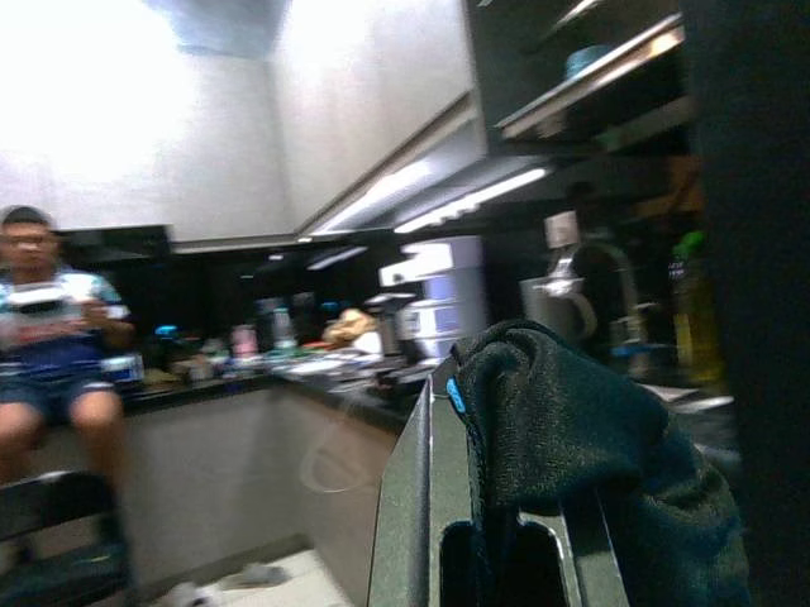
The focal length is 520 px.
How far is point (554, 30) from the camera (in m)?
0.913
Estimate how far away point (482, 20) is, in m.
0.925
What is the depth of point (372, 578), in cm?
6.8
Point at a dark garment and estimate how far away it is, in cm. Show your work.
Location: (558, 426)
Opposite edges: (461, 391), (746, 566)
Span in pixels = sqrt((746 - 461)**2 + (566 - 391)**2) = 334 px
Actual span ~ 4.8 cm
Distance from the camera = focal length * actual span / span in pixels = 520 * 4.8 / 334 = 7.5 cm
